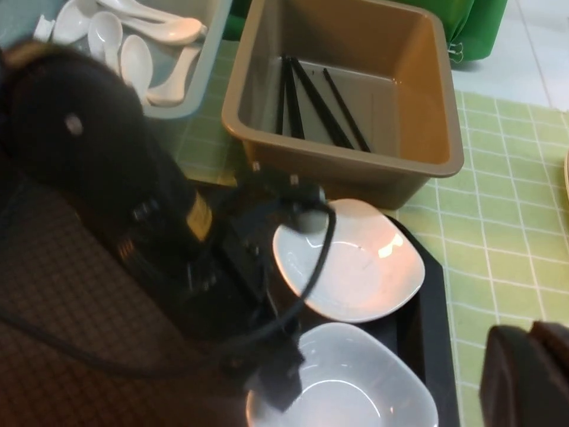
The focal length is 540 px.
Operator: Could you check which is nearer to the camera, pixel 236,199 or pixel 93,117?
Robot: Pixel 93,117.
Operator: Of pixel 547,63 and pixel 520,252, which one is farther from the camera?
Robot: Pixel 547,63.
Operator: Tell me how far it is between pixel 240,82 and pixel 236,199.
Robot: 20.1 centimetres.
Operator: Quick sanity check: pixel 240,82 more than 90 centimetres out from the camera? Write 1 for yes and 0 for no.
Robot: 0
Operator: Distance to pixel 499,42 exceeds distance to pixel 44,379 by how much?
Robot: 44.7 centimetres.
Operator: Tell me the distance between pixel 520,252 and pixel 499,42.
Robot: 45.4 centimetres.
